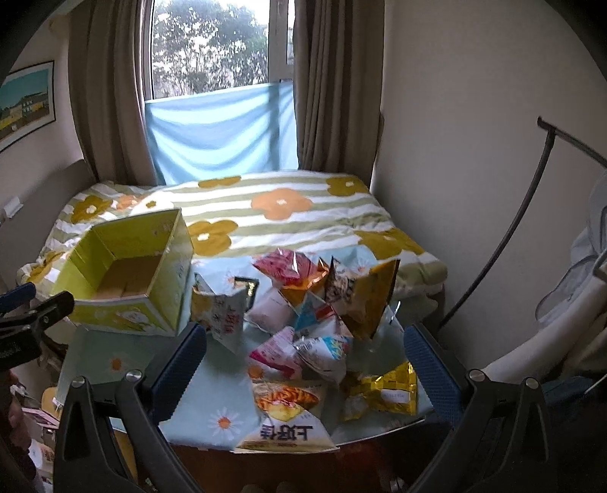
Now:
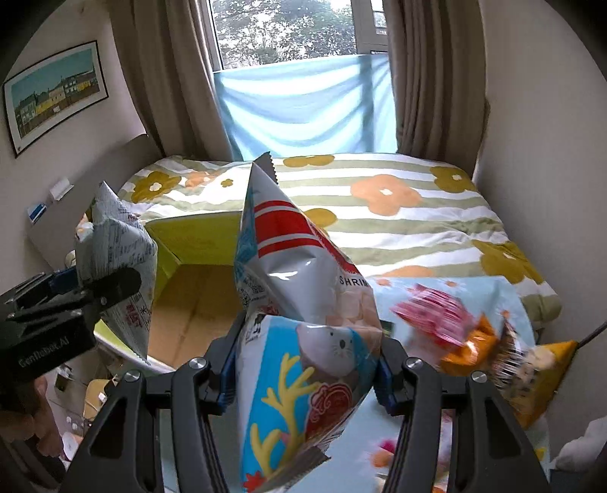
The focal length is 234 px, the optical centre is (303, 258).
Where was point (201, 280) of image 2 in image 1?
[131, 268]
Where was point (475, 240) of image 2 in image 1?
[359, 230]
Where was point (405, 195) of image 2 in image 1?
[298, 203]
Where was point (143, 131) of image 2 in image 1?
[81, 156]
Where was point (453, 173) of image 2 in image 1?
[346, 181]
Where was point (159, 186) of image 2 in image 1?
[95, 208]
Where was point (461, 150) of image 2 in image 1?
[359, 161]
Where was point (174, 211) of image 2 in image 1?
hidden
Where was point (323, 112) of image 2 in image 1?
[235, 138]
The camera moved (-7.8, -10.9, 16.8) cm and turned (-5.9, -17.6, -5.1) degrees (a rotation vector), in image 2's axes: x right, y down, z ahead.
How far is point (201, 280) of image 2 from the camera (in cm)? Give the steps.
In image 1: (131, 268)
Lens distortion: too large to triangulate
Estimated depth ~ 43.3 cm
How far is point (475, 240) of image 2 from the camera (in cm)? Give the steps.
In image 1: (359, 230)
Lens distortion: too large to triangulate
Estimated depth ~ 62.8 cm
